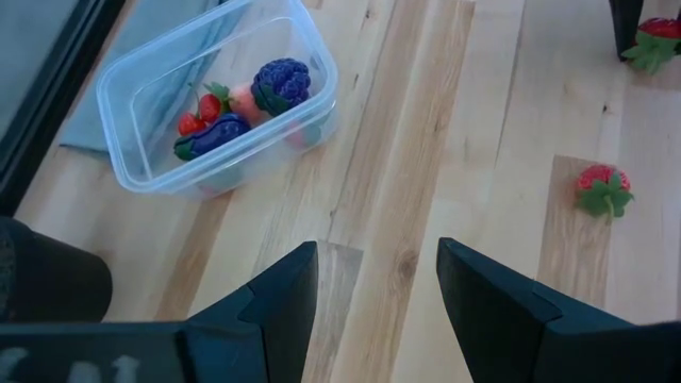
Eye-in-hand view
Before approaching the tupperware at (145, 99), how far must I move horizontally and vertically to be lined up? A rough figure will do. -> left by 0.19 m and up by 0.03 m
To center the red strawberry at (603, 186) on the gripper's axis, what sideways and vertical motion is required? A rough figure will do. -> right by 0.17 m and down by 0.02 m
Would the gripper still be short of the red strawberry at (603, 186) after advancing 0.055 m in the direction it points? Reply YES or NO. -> YES
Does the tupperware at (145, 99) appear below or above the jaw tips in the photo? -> above
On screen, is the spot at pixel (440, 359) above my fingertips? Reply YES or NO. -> NO
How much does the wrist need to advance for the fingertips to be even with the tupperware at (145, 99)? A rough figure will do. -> 0.22 m
